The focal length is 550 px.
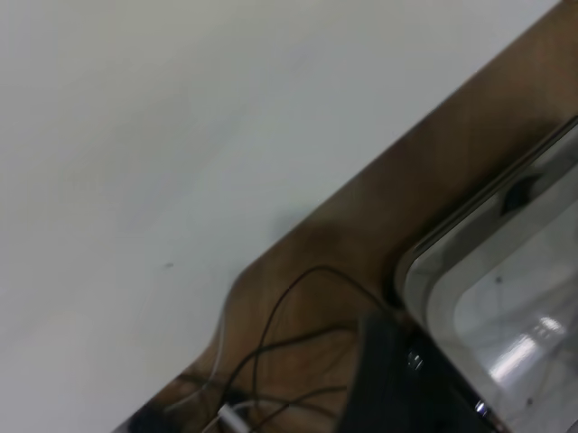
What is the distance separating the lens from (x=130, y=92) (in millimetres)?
372

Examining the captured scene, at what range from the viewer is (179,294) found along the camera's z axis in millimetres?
367

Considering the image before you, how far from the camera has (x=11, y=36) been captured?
38.2 centimetres

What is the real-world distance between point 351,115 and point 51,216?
213 mm

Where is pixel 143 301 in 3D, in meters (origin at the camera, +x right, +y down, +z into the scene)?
(-0.101, 0.052, 0.369)

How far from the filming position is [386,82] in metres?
0.356

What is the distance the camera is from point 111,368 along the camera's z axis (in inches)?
14.76

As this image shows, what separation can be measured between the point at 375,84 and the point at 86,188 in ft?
0.669

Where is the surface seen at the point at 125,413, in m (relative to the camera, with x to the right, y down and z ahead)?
(-0.113, 0.127, 0.372)

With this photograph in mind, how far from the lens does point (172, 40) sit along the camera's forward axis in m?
0.368

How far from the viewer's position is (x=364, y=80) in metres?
0.357

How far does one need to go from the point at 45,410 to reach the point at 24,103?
21.0 cm

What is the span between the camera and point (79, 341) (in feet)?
1.240

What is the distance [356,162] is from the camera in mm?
353

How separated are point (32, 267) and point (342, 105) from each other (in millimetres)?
235

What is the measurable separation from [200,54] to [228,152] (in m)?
0.067

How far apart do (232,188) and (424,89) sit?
13.8 centimetres

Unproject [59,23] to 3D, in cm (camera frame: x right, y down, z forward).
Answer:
(-15.9, -13.5, 37.9)
